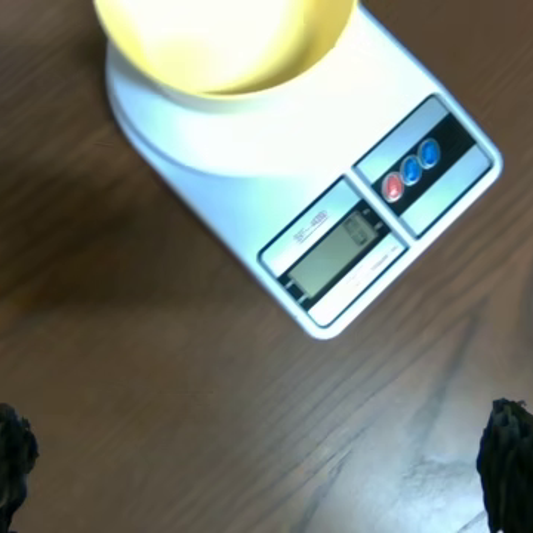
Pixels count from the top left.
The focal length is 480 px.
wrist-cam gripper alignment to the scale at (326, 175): 37 mm right, 1 mm up
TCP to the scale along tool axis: 190 mm
